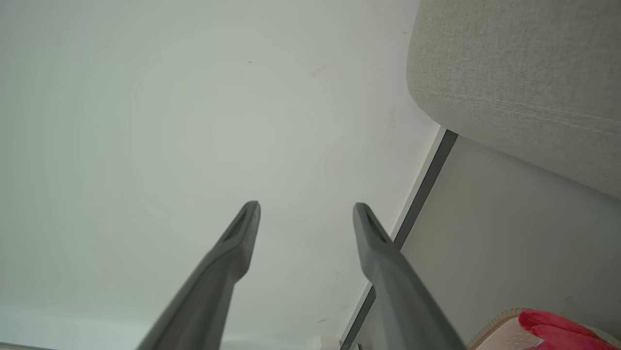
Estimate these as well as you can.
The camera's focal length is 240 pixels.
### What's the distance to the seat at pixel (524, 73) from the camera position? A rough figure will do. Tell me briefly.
17 cm, roughly.

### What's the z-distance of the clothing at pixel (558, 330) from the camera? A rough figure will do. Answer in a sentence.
It's roughly 25 cm from the lens.

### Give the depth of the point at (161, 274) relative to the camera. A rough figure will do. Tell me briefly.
About 82 cm.

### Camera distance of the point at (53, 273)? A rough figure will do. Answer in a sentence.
It's roughly 77 cm from the lens.

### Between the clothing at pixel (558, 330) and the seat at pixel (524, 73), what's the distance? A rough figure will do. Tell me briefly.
Straight line: 29 cm.

